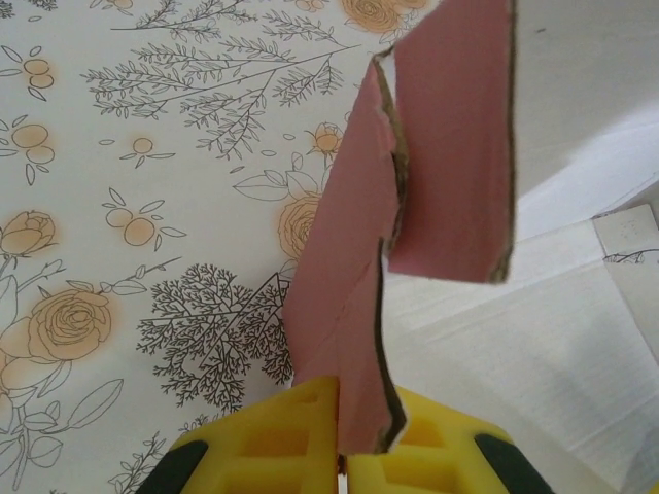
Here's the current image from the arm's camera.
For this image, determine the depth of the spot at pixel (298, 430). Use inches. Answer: approximately 2.8in
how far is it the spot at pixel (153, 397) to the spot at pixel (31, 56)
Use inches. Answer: approximately 6.4in
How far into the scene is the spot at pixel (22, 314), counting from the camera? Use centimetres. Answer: approximately 14.2cm
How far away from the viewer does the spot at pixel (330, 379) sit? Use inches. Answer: approximately 3.4in
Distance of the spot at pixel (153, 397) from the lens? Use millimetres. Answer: approximately 145mm
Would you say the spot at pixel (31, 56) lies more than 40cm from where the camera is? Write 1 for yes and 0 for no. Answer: 0
